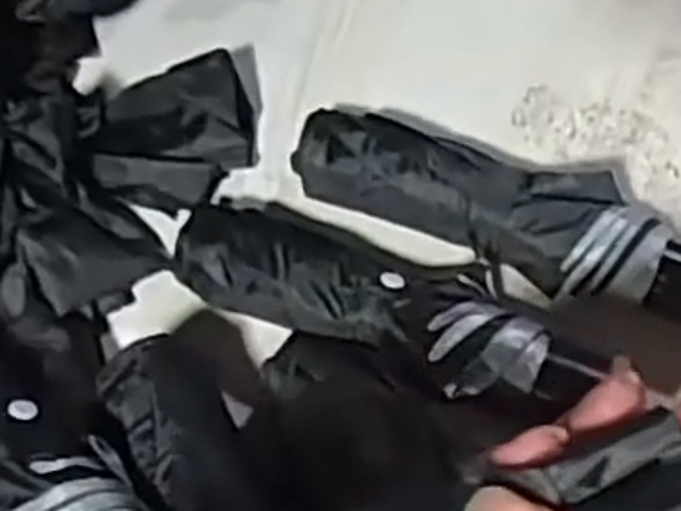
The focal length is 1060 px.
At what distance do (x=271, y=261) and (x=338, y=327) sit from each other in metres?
0.049

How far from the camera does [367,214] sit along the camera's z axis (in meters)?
0.585

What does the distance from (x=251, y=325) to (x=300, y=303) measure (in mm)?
41

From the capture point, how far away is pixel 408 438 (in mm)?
506

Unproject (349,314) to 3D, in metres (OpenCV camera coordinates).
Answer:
(0.006, 0.030, 0.543)

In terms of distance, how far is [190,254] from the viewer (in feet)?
1.868

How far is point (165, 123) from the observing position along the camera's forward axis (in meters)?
0.598

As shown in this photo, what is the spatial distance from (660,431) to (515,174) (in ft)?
1.048

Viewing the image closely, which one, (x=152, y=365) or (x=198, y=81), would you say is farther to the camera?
(x=198, y=81)

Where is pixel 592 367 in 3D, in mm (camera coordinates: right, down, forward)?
(128, 57, 532)

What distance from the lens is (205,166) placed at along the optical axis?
597 mm

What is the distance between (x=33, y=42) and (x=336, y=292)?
0.228 m

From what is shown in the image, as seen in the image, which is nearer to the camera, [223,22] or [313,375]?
[313,375]

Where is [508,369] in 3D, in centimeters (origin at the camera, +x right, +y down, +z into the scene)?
(8.3, 5.6, 52.0)

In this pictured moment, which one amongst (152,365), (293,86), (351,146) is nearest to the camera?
(152,365)

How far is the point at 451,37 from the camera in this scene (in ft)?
2.079

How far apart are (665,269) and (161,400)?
0.844 ft

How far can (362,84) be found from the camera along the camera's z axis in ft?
2.082

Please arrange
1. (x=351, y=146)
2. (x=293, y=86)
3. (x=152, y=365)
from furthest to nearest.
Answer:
(x=293, y=86)
(x=351, y=146)
(x=152, y=365)

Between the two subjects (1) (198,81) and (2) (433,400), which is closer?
(2) (433,400)

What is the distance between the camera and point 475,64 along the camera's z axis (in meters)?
0.625

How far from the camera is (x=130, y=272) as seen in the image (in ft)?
1.942

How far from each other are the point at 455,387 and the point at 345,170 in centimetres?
13.1
